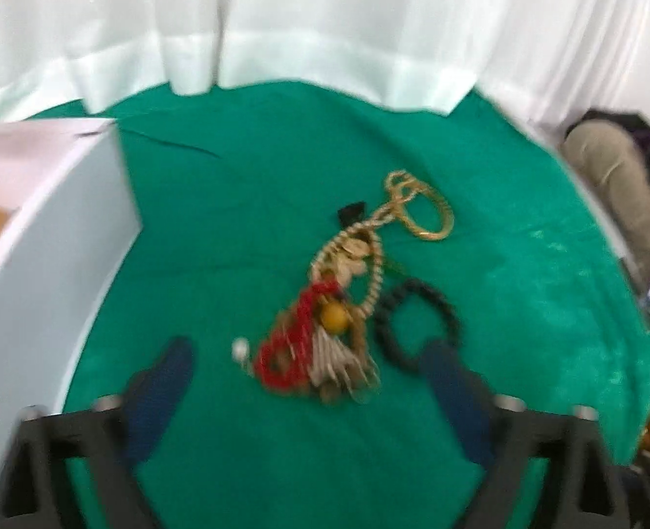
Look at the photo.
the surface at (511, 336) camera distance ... 23.3 centimeters
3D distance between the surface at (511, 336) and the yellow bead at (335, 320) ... 17.3 centimeters
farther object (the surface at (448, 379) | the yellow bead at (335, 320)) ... the yellow bead at (335, 320)
